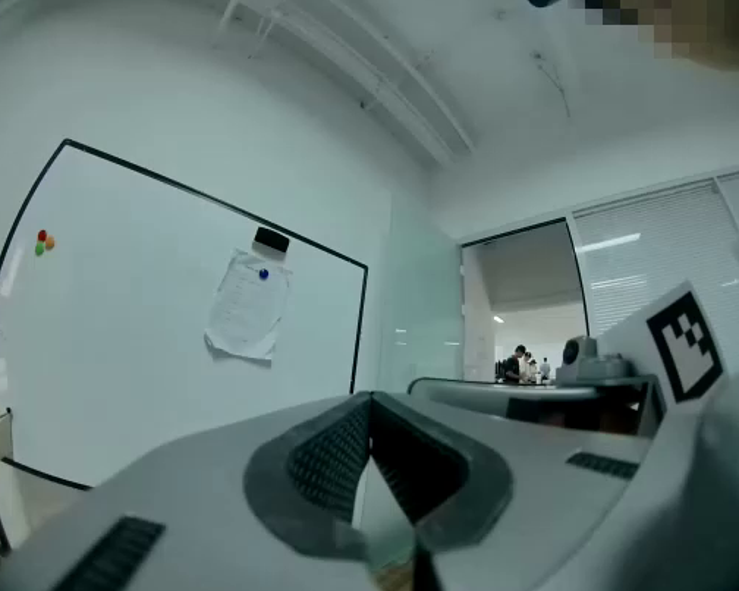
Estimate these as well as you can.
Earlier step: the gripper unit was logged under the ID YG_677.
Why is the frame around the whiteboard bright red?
The whiteboard's frame is actually black, not red.
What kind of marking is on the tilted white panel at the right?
It has a blocky black-and-white square marker printed on it.
What's the depth of pixel x=252, y=377 in this frame in centimeters? No need to be exact. Number only.
60
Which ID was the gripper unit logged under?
YG_677
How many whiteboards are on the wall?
Just one
